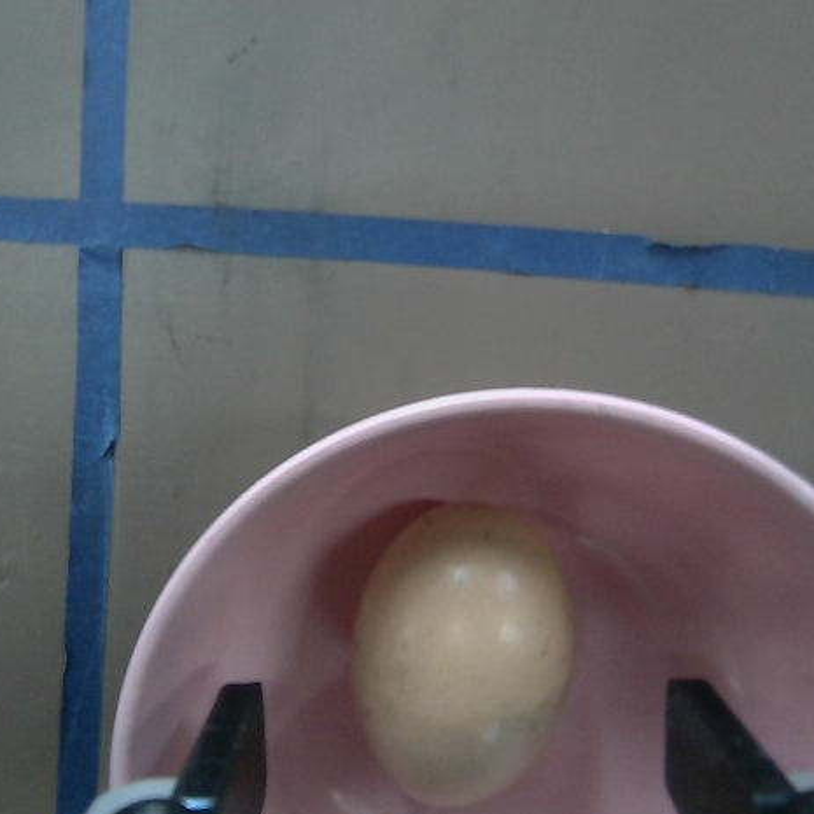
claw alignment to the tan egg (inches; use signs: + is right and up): 0.0, 0.6
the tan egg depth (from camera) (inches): 5.8
